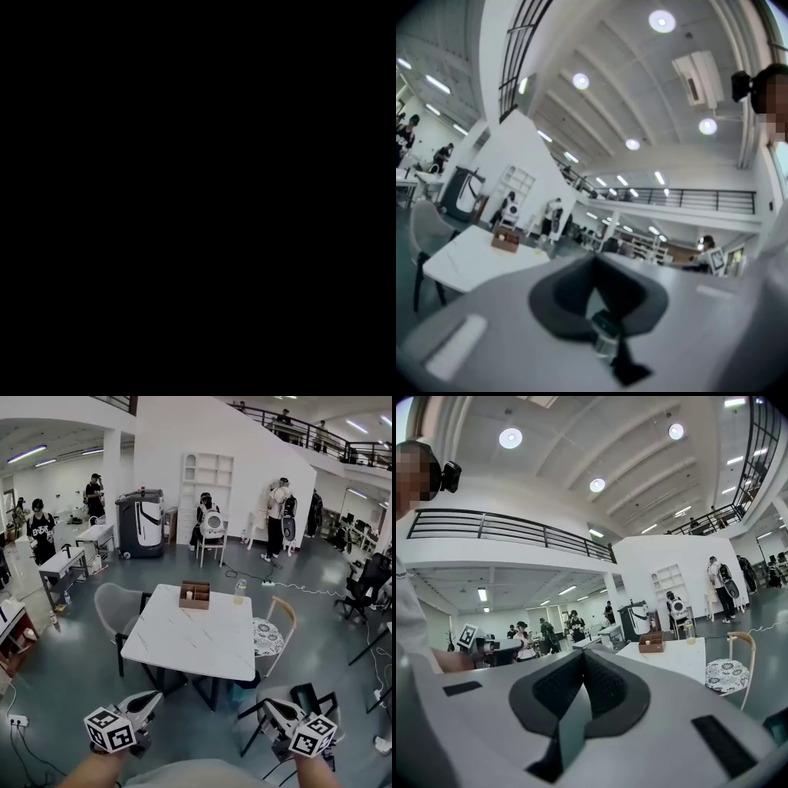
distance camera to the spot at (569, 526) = 11.7 ft.
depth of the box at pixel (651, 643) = 2.7 ft.
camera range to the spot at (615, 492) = 15.2 ft.
